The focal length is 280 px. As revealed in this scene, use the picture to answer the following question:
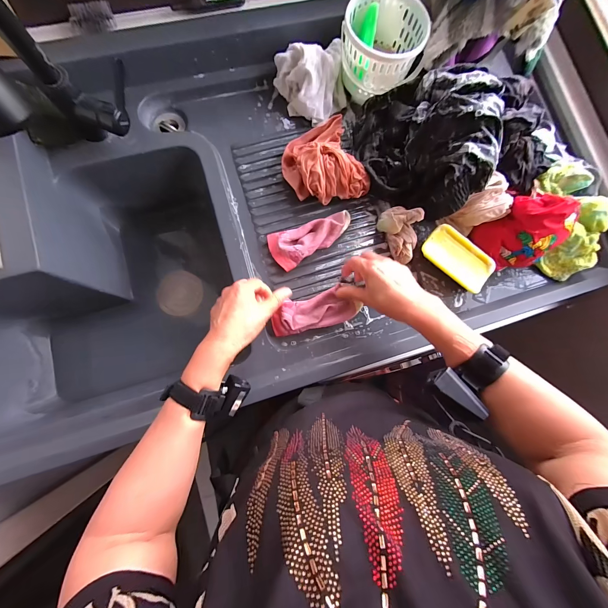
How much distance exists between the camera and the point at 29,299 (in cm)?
51.6

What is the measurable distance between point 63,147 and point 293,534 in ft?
2.11

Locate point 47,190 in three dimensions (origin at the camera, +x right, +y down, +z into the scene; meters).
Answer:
(-0.401, -0.178, 0.432)

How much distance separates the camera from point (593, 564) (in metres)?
0.17

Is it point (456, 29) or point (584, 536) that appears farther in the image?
point (456, 29)

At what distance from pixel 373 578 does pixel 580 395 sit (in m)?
0.92

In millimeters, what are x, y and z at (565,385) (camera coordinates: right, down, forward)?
(762, 236, 805)

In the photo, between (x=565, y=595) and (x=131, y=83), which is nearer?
(x=565, y=595)

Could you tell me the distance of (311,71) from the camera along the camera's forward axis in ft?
1.54

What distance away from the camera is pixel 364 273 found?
399 mm

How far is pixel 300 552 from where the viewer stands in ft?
0.56

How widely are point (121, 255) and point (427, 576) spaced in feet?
2.23

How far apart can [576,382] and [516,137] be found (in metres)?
0.73

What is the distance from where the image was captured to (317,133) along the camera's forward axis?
490mm

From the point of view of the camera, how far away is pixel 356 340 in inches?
17.96

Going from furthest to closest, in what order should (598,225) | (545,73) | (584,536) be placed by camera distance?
1. (545,73)
2. (598,225)
3. (584,536)

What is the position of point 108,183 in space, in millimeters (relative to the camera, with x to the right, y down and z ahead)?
(-362, -223, 512)

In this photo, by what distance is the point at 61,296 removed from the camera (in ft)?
1.90

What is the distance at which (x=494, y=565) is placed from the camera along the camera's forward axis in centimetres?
16.4

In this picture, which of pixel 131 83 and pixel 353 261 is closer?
pixel 353 261

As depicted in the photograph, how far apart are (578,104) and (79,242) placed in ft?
3.17

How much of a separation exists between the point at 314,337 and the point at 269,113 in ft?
1.41

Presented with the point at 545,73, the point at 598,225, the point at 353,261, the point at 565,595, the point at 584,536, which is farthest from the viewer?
the point at 545,73
